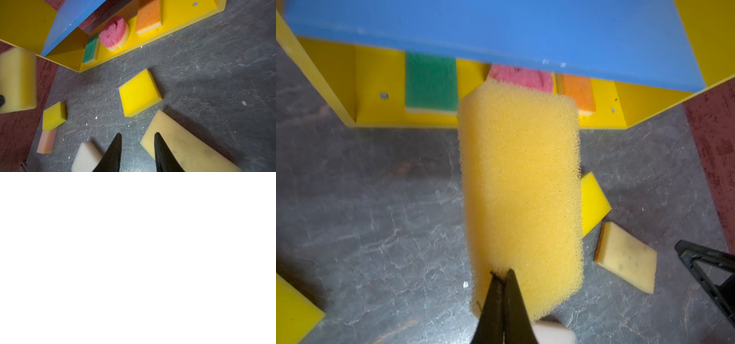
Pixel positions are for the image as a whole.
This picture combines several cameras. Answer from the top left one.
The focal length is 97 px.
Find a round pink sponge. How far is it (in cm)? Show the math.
Position in the image: (111, 32)
Opposite edges: (104, 46), (125, 21)
Span in pixels = sqrt((125 - 104)^2 + (46 - 21)^2) = 33 px
Real span: about 9.5 cm
Distance from the camera = focal length * real span / span in pixels = 97 * 9.5 / 33 = 27.9 cm
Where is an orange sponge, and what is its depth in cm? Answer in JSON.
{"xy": [149, 14], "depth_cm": 25.0}
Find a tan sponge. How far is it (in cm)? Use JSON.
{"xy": [179, 141], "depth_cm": 14.5}
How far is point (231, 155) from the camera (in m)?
0.13
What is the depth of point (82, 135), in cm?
30.5
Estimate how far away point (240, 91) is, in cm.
14.0
